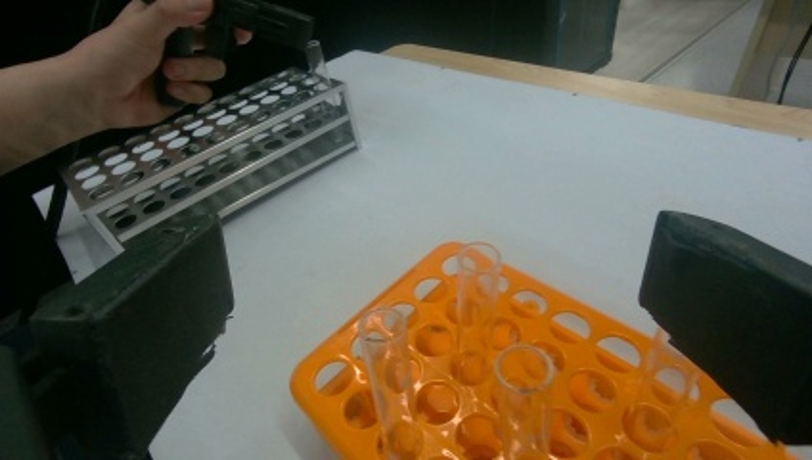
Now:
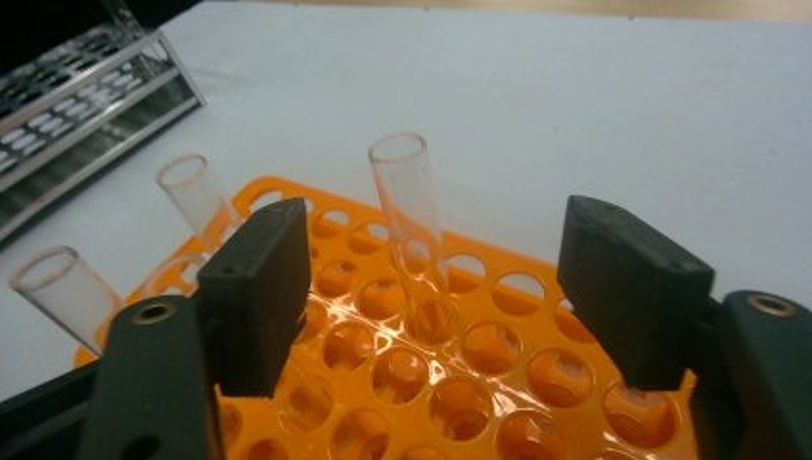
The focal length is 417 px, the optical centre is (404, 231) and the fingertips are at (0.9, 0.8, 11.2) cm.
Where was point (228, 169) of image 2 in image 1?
[386, 216]
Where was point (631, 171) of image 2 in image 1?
out of view
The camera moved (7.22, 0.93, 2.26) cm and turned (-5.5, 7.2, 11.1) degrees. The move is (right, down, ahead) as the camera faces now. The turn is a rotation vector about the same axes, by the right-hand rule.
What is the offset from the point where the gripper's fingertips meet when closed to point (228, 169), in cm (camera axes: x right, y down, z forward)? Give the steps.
Same point in image 1: (386, 216)
Lens distortion: small
Without the rotation = (386, 216) rotated by (5.5, -7.2, -11.1) degrees = (326, 184)
Shift in x = 326 - 228 = 98 px
Pixels from centre = 326 - 404 = -78 px
Depth = (focal length * move right - pixels from centre * move ahead) / shift = (417 * 7.22 - (-78) * 2.26) / 98 = (3010.74 - (-176.28)) / 98 = 3187.02 / 98 = 32.5 cm
Right of the camera = (x - centre x) * depth / focal length = (228 - 404) * 32.5 / 417 = -13.7 cm
Down from the camera = (y - centre y) * depth / focal length = (169 - 231) * 32.5 / 417 = -4.8 cm
From the fingertips = (right, down, depth) - fingertips = (-13.7, -4.8, 32.5) - (0.9, 0.8, 11.2) = (-14.6, -5.6, 21.3) cm
If I closed now, would that point be between the fingertips? no
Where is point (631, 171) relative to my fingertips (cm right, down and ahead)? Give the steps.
Same point in image 1: out of view, so can't triangulate
Depth by eye ≈ 23.6 cm
Right of the camera = (x - centre x) * depth / focal length = (631 - 404) * 23.6 / 417 = 12.8 cm
Down from the camera = (y - centre y) * depth / focal length = (171 - 231) * 23.6 / 417 = -3.4 cm
From the fingertips = (right, down, depth) - fingertips = (12.8, -3.4, 23.6) - (0.9, 0.8, 11.2) = (11.9, -4.2, 12.4) cm
If I closed now, would that point be between the fingertips? no
